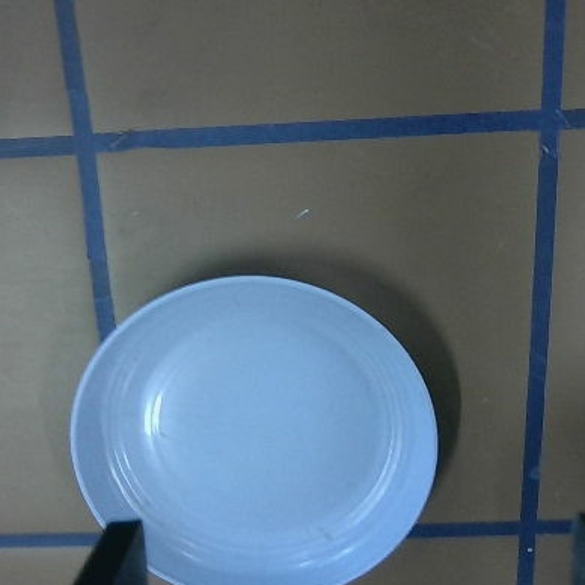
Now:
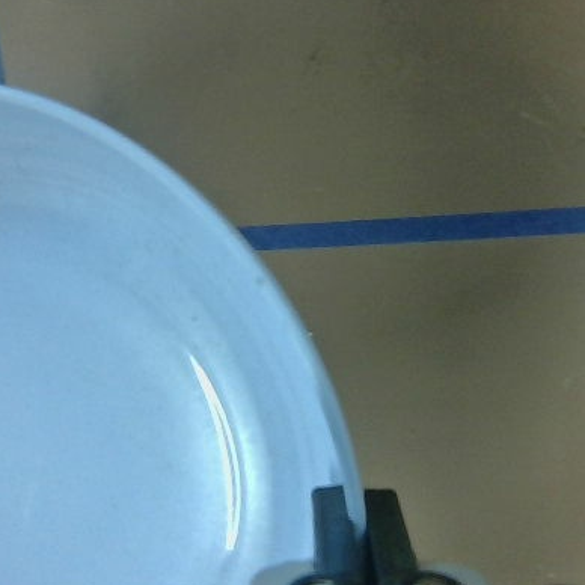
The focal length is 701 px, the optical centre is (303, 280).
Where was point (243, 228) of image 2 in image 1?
[261, 124]
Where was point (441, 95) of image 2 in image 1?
[412, 23]
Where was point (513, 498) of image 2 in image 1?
[459, 338]
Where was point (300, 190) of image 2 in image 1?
[304, 95]
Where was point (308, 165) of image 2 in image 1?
[311, 75]
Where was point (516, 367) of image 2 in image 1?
[463, 234]
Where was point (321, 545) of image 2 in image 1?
on the gripper
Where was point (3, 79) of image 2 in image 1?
[73, 1]
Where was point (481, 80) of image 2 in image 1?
[442, 13]
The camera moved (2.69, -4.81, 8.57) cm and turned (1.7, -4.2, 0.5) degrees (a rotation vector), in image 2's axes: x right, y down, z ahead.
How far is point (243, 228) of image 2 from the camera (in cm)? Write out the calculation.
Match in image 1: (261, 124)
Lens distortion: small
Corrected for the turn = (261, 124) rotated by (-1.7, 4.2, -0.5) degrees = (311, 146)
Disparity in y = 146 - 228 = -82 px
Pixels from centre = 146 - 280 = -134 px
Depth = (focal length × move down - pixels from centre × move ahead) / disparity = (701 × (-4.81) - (-134) × 8.57) / (-82) = (-3371.81 - (-1148.38)) / (-82) = -2223.43 / (-82) = 27.1 cm
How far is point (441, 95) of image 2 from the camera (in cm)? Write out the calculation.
Match in image 1: (412, 23)
Lens distortion: small
Corrected for the turn = (412, 23) rotated by (-1.7, 4.2, -0.5) degrees = (462, 42)
Disparity in y = 42 - 95 = -53 px
Pixels from centre = 42 - 280 = -238 px
Depth = (focal length × move down - pixels from centre × move ahead) / disparity = (701 × (-4.81) - (-238) × 8.57) / (-53) = (-3371.81 - (-2039.66)) / (-53) = -1332.15 / (-53) = 25.1 cm
